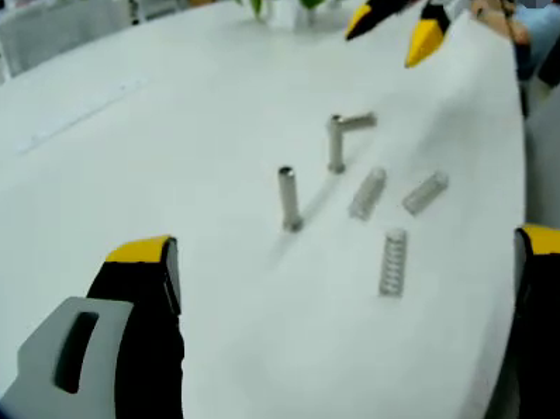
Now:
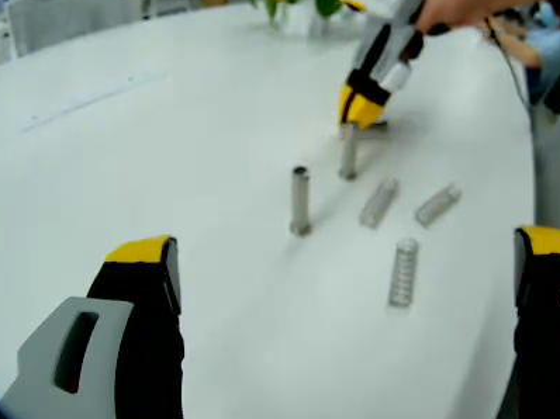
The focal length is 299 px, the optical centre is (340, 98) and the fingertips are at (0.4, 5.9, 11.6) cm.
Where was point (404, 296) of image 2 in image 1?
[394, 285]
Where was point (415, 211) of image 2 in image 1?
[404, 200]
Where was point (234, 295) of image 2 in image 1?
[231, 295]
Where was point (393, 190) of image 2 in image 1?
[381, 180]
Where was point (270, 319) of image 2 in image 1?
[266, 316]
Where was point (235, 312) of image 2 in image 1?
[233, 311]
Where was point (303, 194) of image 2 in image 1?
[290, 193]
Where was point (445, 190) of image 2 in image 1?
[433, 177]
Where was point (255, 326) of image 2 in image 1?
[252, 323]
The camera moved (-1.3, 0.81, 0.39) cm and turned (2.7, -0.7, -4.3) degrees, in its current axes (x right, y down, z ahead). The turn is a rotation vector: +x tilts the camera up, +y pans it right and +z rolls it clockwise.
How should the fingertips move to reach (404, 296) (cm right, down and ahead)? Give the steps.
Same point in image 1: (394, 285)
Lens distortion: too large to triangulate
Estimated depth ≈ 16.4 cm
Right of the camera ≈ 4.2 cm
Down from the camera ≈ 13.2 cm
Offset = (right, down, depth) - fingertips = (4.2, 13.2, 16.4) - (0.4, 5.9, 11.6) = (3.8, 7.3, 4.8) cm
Between the fingers? no
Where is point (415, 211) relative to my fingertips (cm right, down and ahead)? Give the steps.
Same point in image 1: (404, 200)
Lens distortion: too large to triangulate
Estimated depth ≈ 23.9 cm
Right of the camera ≈ 6.5 cm
Down from the camera ≈ 9.7 cm
Offset = (right, down, depth) - fingertips = (6.5, 9.7, 23.9) - (0.4, 5.9, 11.6) = (6.1, 3.8, 12.3) cm
Between the fingers? no
